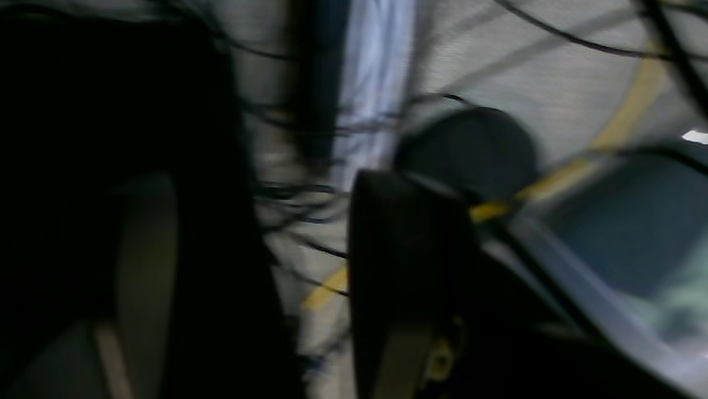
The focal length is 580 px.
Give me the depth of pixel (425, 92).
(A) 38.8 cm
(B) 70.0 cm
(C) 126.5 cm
B
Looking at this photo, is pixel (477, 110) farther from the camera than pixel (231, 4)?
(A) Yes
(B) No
A
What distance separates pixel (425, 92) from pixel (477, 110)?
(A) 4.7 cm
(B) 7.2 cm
B
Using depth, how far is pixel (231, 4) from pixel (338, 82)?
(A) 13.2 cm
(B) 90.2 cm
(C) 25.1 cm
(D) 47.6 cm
A
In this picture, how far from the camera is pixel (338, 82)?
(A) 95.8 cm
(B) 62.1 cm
B
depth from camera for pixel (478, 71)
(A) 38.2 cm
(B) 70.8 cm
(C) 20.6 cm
B
